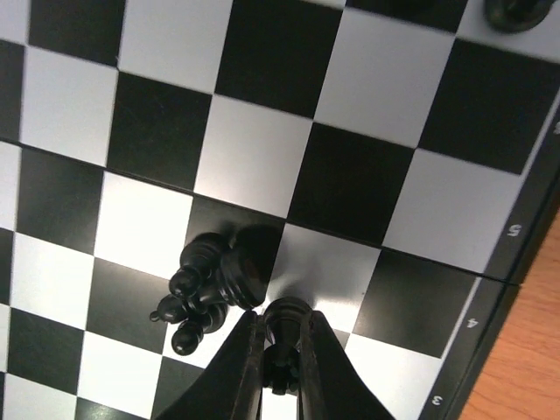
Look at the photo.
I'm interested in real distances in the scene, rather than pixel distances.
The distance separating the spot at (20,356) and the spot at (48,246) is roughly 5.2 cm.
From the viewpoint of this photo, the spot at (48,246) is 12.4 cm away.
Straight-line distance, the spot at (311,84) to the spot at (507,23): 5.2 cm.
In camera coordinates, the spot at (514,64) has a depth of 9.3 cm.
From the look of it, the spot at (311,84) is 10.0 cm from the camera.
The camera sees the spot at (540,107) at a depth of 9.4 cm.
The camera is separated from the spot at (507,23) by 8.7 cm.
